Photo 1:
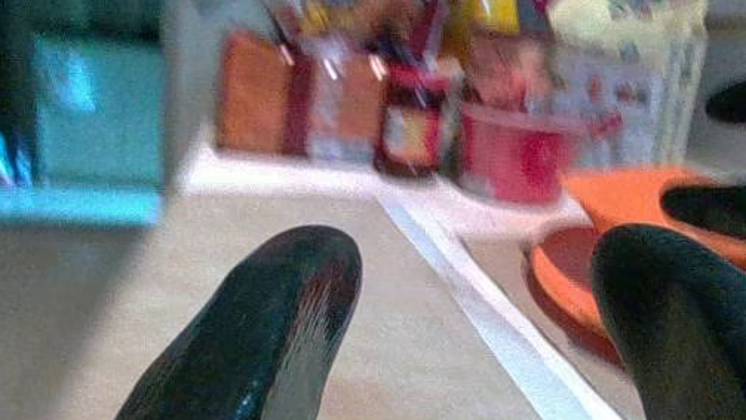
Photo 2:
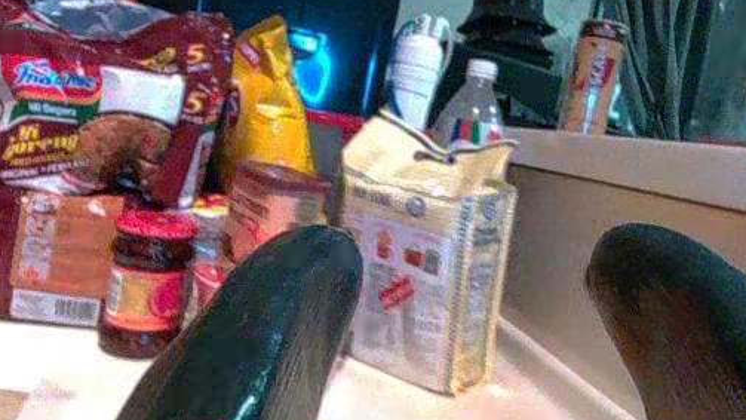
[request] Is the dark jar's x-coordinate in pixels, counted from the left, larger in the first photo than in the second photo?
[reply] Yes
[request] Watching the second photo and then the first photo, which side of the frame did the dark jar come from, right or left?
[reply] Left
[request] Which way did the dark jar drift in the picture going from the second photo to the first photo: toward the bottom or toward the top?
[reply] Toward the top
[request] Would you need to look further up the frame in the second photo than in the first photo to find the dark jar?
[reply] No
